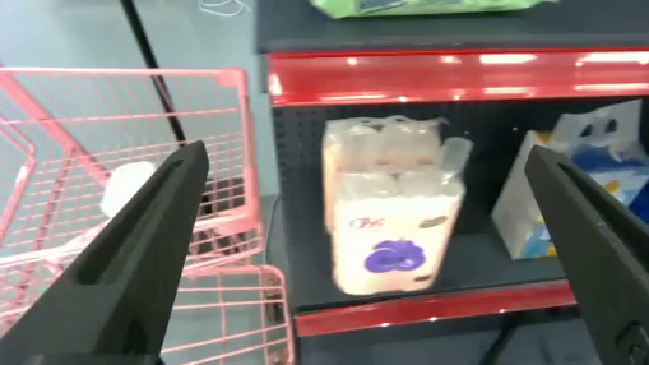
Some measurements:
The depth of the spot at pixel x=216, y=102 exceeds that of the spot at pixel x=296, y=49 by 1.438 meters.
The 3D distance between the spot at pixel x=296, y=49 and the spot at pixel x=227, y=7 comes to 2.179 meters.
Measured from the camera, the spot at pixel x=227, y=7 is 2.250 meters away.
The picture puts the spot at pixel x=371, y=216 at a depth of 0.505 meters.
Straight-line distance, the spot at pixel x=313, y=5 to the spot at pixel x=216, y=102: 1.474 meters.
